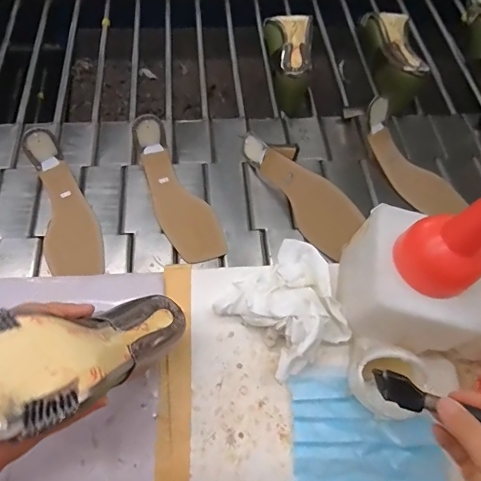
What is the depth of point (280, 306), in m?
0.423
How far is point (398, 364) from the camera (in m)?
0.377
